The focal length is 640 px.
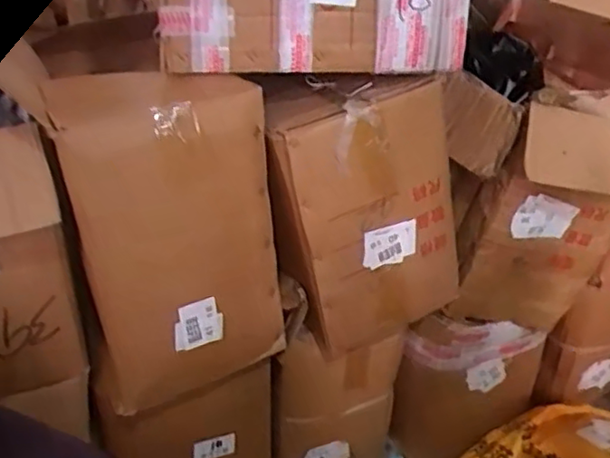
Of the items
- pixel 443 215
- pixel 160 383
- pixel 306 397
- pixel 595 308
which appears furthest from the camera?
pixel 595 308

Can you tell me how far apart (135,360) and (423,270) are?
1.714 ft

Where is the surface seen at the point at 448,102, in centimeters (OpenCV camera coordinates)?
(28.6, -25.1, 128.3)

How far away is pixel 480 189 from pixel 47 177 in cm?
76.6

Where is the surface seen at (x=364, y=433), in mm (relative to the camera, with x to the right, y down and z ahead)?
(129, 443, 1397)

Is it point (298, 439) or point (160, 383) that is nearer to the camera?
point (160, 383)

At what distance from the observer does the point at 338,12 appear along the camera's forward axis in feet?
3.13

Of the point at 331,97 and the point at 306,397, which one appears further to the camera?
the point at 306,397

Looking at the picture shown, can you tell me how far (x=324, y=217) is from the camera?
102.7cm

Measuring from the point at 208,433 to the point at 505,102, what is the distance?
2.663 feet

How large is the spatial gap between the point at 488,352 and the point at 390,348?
0.22 meters

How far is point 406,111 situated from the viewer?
1017 millimetres

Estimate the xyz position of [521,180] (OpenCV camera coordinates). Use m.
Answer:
(0.388, -0.087, 1.153)

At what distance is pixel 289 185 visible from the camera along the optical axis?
982mm

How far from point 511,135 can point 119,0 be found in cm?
161.2

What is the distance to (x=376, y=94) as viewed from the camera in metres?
1.04

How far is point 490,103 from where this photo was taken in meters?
1.20

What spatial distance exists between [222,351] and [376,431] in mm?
551

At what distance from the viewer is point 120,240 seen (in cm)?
90.4

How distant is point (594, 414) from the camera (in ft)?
4.49

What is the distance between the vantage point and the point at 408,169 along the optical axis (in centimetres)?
105.4

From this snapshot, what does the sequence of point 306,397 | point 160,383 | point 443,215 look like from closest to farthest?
point 160,383 < point 443,215 < point 306,397

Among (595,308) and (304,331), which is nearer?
(304,331)
